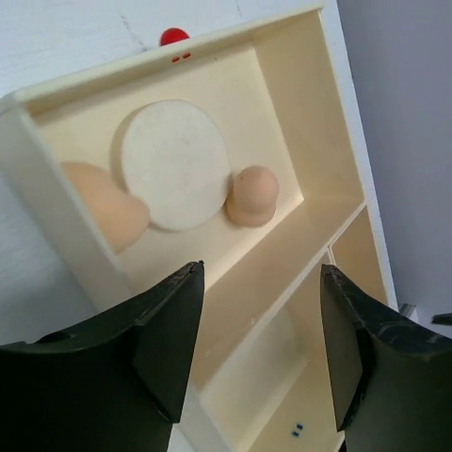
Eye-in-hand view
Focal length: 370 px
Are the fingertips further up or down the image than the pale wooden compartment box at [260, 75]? down
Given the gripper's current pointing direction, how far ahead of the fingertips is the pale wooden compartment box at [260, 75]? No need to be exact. approximately 23 cm
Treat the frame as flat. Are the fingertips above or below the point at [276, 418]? above
